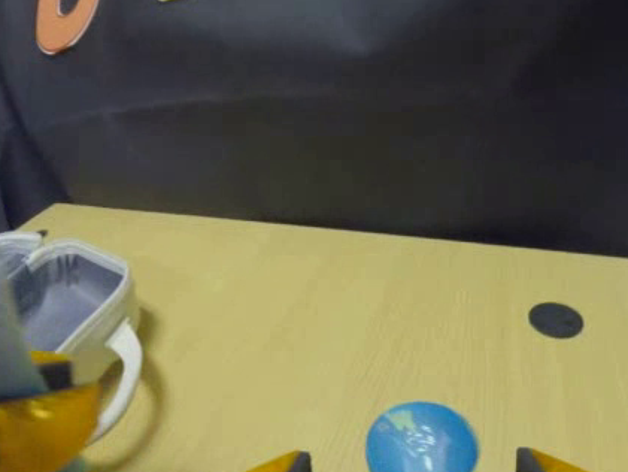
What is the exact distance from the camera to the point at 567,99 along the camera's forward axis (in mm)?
513

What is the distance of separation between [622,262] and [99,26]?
857 millimetres

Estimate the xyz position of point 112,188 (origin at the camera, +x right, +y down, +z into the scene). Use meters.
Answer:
(-0.349, -0.099, 0.798)

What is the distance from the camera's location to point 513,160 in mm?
569

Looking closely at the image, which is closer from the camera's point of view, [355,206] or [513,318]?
[513,318]

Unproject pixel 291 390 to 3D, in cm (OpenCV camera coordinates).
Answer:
(-2.1, 14.2, 38.5)

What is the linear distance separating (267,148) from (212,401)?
40.9 centimetres

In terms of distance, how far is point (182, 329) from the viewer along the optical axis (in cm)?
48.0

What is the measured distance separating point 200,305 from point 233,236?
170 millimetres

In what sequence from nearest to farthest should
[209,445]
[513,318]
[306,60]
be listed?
[209,445]
[513,318]
[306,60]

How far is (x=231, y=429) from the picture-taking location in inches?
13.74

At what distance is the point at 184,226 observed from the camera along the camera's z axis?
72.2 cm

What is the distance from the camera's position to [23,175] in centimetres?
83.3

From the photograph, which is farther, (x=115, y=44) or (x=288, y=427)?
(x=115, y=44)

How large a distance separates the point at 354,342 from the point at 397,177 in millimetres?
285

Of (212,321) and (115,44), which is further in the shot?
(115,44)

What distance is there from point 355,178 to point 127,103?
1.290ft

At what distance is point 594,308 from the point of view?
0.442 meters

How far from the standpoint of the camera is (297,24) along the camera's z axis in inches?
22.32

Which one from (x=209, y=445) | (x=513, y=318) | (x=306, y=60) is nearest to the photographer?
(x=209, y=445)

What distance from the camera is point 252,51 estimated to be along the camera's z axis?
60.9cm

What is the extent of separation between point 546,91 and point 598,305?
290mm

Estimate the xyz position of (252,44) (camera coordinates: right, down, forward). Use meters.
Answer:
(-0.089, -0.287, 0.604)
